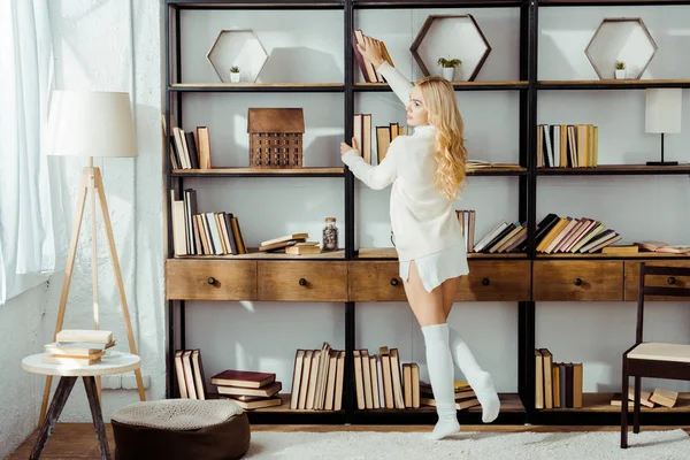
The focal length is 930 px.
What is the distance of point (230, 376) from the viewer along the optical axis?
16.9 feet

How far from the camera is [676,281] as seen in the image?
4883mm

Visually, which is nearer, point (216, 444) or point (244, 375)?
point (216, 444)

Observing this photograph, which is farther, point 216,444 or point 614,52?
point 614,52

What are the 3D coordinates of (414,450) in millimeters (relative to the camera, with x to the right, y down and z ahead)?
(334, 1059, 4488)

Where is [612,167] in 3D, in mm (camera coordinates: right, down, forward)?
(1424, -334, 4973)

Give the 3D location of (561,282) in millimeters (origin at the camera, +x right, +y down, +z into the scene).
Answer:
(1136, 274, 4895)

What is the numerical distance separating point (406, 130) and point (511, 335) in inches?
53.1

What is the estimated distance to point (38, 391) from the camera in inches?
193

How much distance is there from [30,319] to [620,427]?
3.12 m

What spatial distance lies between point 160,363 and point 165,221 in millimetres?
771

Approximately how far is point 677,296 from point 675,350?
38 cm

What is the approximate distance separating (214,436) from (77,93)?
1737 mm

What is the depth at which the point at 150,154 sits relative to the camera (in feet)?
16.3

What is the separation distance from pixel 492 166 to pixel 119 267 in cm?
200

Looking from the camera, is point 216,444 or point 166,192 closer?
point 216,444

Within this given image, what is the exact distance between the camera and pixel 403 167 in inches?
176

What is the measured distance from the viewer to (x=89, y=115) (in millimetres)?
4457

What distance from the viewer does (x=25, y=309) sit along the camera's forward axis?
4.65m

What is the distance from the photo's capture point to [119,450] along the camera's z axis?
424 cm

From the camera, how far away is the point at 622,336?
5332 millimetres
